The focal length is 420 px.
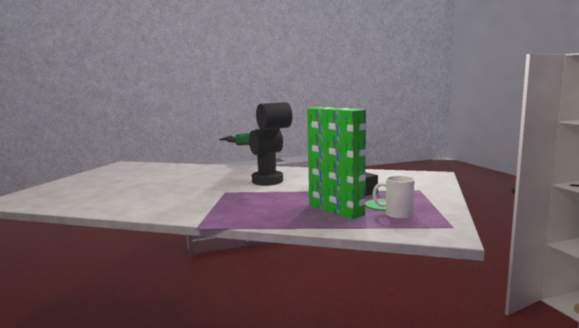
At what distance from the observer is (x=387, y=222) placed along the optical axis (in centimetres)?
112.3

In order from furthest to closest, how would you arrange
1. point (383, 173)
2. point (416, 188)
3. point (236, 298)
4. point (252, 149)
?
point (236, 298)
point (383, 173)
point (252, 149)
point (416, 188)

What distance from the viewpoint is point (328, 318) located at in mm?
2000

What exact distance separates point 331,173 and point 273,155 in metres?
0.416

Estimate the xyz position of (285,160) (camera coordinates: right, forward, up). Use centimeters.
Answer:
(-2.6, 292.0, 2.2)

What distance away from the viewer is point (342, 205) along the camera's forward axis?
1.179 m

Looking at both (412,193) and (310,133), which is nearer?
(412,193)

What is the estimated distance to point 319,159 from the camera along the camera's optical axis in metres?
1.226

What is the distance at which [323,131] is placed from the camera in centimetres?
119.4

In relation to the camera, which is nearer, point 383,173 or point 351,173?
point 351,173

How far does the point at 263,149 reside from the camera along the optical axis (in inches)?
60.29

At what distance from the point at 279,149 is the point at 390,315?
103.8cm

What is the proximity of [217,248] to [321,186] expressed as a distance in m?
1.732

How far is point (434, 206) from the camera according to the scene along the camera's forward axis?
4.118 ft

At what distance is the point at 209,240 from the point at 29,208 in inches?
58.38

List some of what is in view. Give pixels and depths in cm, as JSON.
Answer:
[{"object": "box", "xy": [337, 160], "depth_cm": 116.6}, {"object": "mug", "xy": [397, 196], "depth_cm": 114.3}]

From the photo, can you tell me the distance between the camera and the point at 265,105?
1.439 meters

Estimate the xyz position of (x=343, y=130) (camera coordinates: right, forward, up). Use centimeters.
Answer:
(14.7, 113.0, 9.2)
